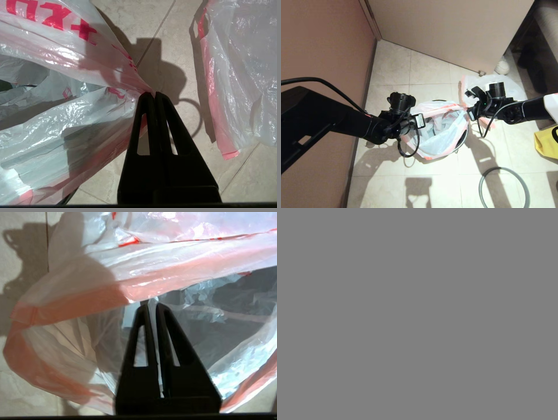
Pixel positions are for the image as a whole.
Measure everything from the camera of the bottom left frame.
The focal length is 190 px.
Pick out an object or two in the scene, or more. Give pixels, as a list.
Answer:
- pink hem (100,297)

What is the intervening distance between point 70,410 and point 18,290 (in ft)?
1.052

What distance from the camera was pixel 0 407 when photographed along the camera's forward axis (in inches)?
16.69

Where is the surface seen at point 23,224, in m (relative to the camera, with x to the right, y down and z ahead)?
(-0.215, -0.170, 0.346)

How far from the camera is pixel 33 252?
0.362 metres

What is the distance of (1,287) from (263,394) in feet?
2.886

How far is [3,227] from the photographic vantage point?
1.102ft

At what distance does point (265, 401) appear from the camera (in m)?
0.715

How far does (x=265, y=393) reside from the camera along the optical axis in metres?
0.700

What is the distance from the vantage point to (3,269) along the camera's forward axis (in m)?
0.356

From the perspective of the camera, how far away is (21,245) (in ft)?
1.161

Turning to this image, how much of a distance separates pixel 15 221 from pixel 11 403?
0.395 metres

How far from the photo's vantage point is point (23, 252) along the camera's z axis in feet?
1.174

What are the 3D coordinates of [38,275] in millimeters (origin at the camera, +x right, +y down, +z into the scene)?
(-203, -82, 377)
